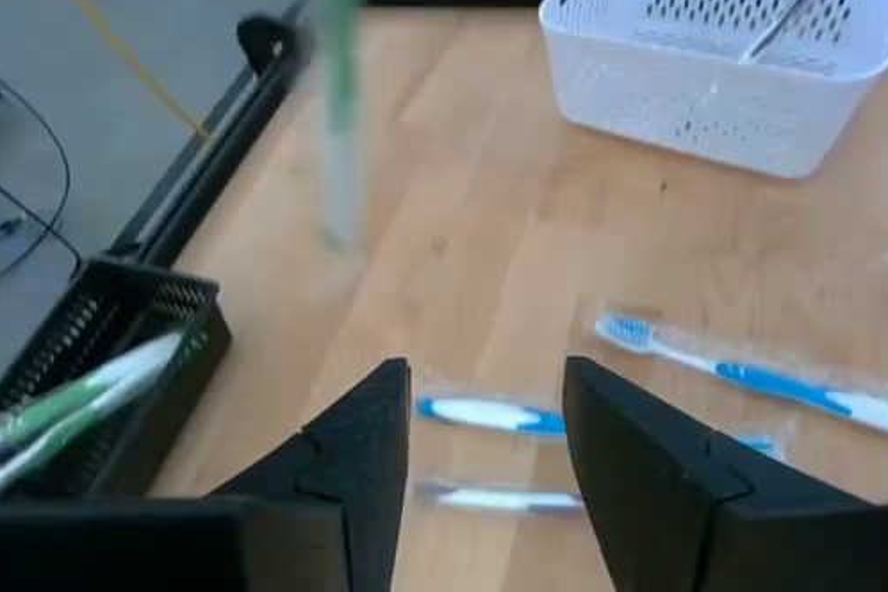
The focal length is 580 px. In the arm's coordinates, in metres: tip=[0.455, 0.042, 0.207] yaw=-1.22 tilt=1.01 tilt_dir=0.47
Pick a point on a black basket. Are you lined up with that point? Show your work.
Black basket: at (129, 300)
Spot straight below the gripper: (536, 577)
Offset right in the picture ≈ -0.261 m
Offset up in the picture ≈ 0.177 m
Picture right, in the arm's axes = (cos(yaw), sin(yaw)) = (cos(-1.22), sin(-1.22)) = (0.344, -0.939)
Picture up, in the arm's axes = (-sin(yaw), cos(yaw)) = (0.939, 0.344)
Move = offset right · picture right + offset up · picture up = -0.261 · (0.344, -0.939) + 0.177 · (0.939, 0.344) = (0.076, 0.306) m
Target = tip + move = (0.455, 0.042) + (0.076, 0.306) = (0.531, 0.348) m
Distance to move = √(0.076² + 0.306²) = 0.315 m
Lined up (within 0.02 m)? 0.315 ≥ 0.02, so no
